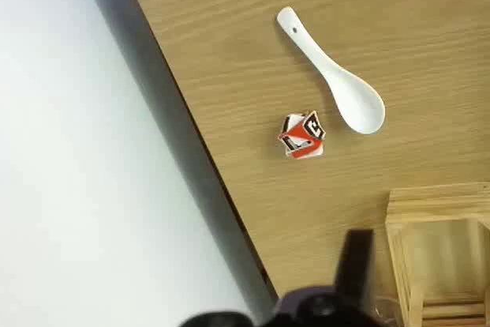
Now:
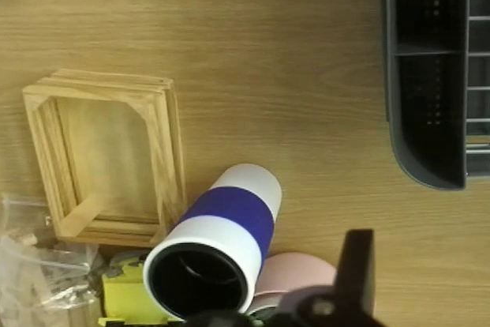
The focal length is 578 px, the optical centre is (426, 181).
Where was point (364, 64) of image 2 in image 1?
out of view
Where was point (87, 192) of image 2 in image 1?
[412, 284]
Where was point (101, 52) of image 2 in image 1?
[428, 170]
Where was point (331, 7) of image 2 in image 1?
out of view
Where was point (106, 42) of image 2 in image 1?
[432, 161]
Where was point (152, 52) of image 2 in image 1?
[473, 163]
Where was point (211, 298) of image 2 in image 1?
out of view
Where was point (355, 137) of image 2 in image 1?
out of view
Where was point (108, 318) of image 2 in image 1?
out of view
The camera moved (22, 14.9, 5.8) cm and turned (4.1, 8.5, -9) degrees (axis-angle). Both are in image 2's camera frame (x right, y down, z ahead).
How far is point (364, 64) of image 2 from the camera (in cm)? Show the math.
In image 1: out of view, so can't triangulate
Depth ≈ 55.8 cm
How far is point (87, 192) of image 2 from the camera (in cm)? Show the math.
In image 1: (412, 284)
Lens distortion: small
Corrected for the turn = (412, 284) rotated by (-4.1, -8.5, 9) degrees = (305, 319)
Shift in x = 305 - 87 = 218 px
Pixels from centre = 305 - 426 = -121 px
Depth = (focal length * move right - pixels from centre * move ahead) / shift = (578 * 22 - (-121) * 5.8) / 218 = (12716 - (-701.8)) / 218 = 13417.8 / 218 = 61.5 cm
